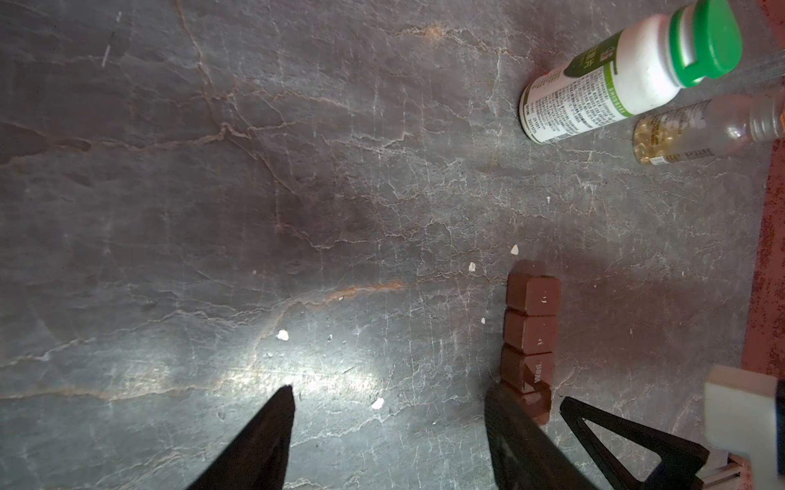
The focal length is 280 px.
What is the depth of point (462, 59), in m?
0.207
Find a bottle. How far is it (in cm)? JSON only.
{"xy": [628, 75], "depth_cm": 16.5}
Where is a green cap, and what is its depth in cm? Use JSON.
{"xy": [715, 27], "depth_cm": 13.9}
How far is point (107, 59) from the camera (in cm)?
12.4
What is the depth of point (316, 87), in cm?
16.3
